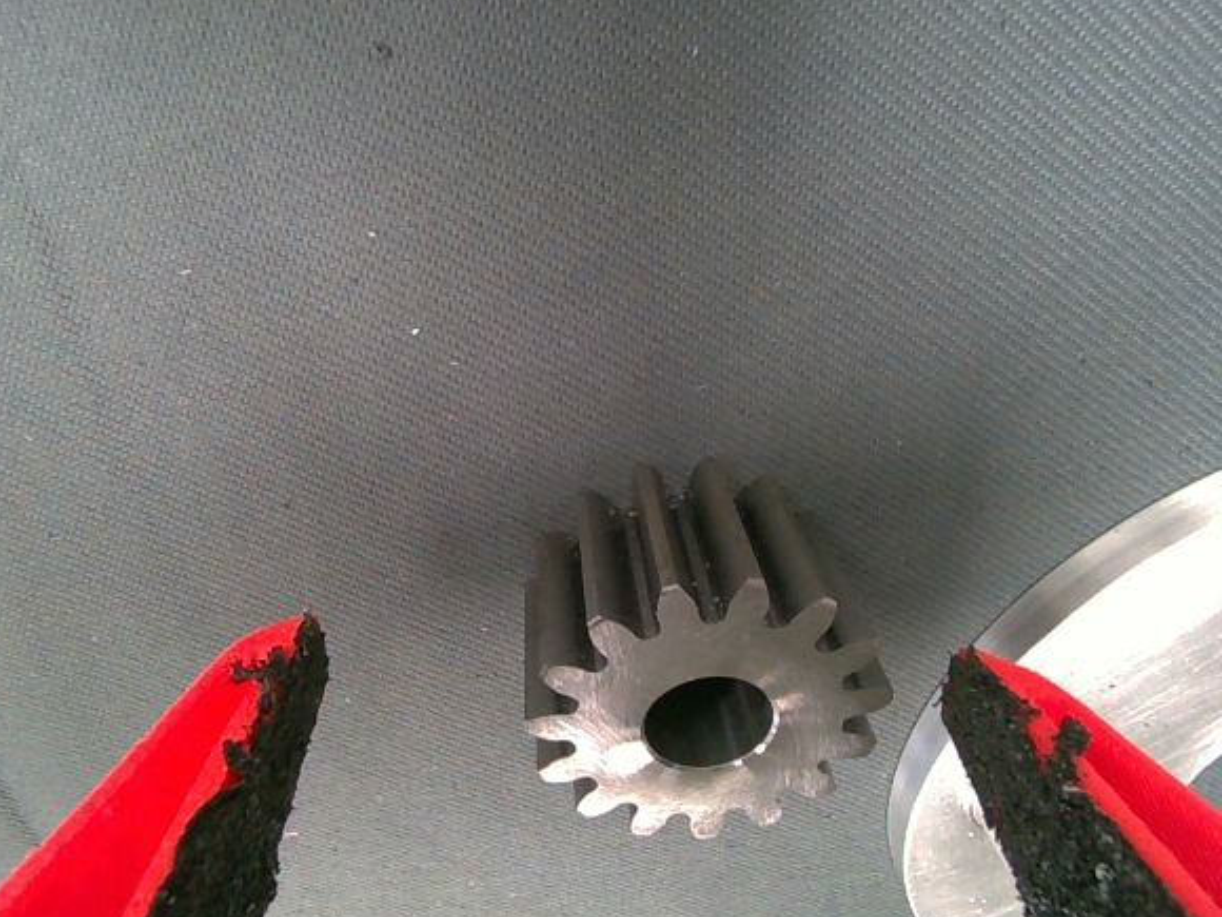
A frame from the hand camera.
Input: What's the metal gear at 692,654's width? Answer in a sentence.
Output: Width-wise, the metal gear at 692,654 comes in at 0.036 m.
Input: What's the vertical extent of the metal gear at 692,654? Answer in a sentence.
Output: In this pose, the height of the metal gear at 692,654 is 0.026 m.
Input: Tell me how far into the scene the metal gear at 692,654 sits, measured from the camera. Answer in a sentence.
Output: The scene depth at the metal gear at 692,654 is 0.087 m.
